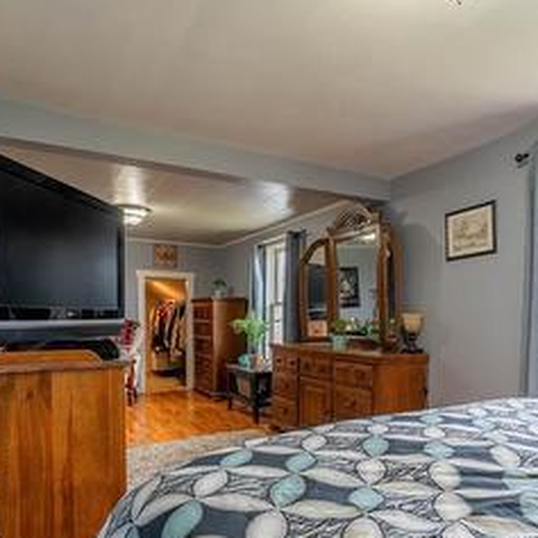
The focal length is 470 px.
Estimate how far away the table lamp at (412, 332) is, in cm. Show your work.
Edge pixels: (412, 312), (412, 352)
Physical size ~ 32.1 cm
Size in the image = 352 - 312 = 40 px
Depth = focal length * physical size / size in the image = 470 * 32.1 / 40 = 377.2 cm
